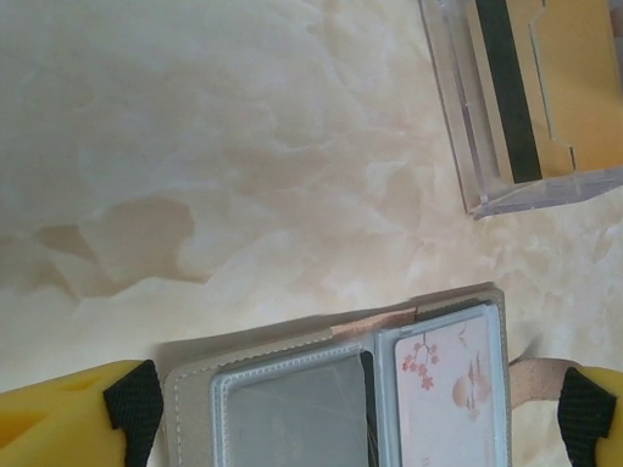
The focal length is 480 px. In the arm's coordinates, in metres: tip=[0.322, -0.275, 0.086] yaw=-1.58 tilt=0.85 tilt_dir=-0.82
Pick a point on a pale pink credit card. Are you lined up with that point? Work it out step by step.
Pale pink credit card: pixel (444, 373)
Going straight down, the gripper lands at: (214, 338)
Error right in the picture ≈ 0.093 m
Error up in the picture ≈ -0.021 m
Picture right, in the arm's axes = (cos(yaw), sin(yaw)) = (cos(-1.58), sin(-1.58)) = (-0.009, -1.000)
Picture up, in the arm's axes = (-sin(yaw), cos(yaw)) = (1.000, -0.009)
Move = error right * picture right + error up * picture up = 0.093 * (-0.009, -1.000) + (-0.021) * (1.000, -0.009) = (-0.022, -0.093) m
Goal = tip + move = (0.322, -0.275) + (-0.022, -0.093) = (0.300, -0.368) m
Length of the move = sqrt((-0.022)^2 + (-0.093)^2) = 0.096 m
Lined up (within 0.02 m)? 0.096 >= 0.02, so no
